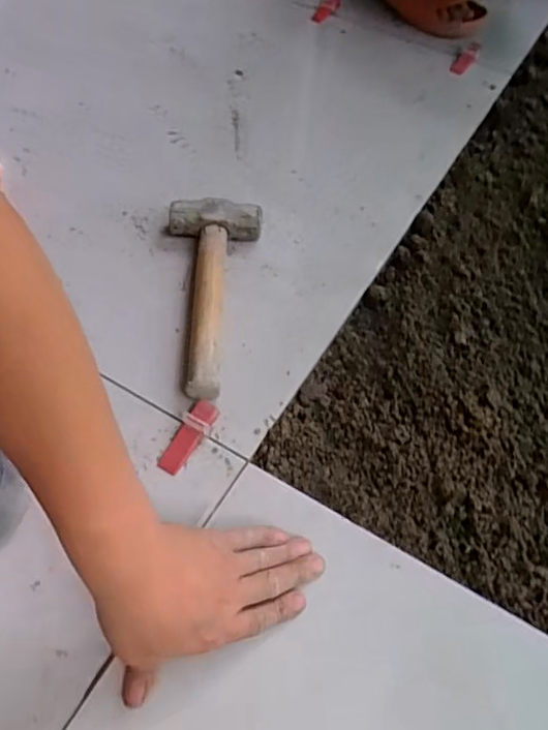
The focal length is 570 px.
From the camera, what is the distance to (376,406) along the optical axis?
55.5 cm

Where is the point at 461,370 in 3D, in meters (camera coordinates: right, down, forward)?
(0.190, 0.006, 0.583)

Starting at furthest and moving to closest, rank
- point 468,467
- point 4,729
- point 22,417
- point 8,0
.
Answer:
point 8,0 > point 468,467 > point 4,729 > point 22,417

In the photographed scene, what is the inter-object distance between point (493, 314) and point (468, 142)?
0.317 m

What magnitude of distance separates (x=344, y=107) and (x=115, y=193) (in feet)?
1.119

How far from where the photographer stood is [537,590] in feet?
1.528

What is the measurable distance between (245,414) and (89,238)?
306 mm

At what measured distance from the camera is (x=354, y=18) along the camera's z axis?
99.3cm

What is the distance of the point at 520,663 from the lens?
0.439 m

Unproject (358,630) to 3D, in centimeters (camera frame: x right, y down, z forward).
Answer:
(6.6, 20.8, 45.1)

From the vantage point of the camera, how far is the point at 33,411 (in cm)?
28.7

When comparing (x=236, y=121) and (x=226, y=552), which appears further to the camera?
(x=236, y=121)

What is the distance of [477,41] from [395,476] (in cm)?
79.9

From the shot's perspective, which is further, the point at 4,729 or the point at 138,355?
the point at 138,355

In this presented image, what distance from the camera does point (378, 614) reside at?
1.493ft

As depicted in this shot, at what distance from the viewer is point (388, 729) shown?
1.387 ft

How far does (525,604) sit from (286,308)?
0.355 metres

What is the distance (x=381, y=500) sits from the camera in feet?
1.659

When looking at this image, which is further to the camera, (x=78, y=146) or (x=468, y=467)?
(x=78, y=146)

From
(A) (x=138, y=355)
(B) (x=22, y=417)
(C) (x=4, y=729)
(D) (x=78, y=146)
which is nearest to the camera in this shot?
(B) (x=22, y=417)

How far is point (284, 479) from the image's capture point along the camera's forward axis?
0.520 meters

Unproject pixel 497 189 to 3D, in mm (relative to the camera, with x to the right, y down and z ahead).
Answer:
(292, -229, 750)

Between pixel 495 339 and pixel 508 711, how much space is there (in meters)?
0.348
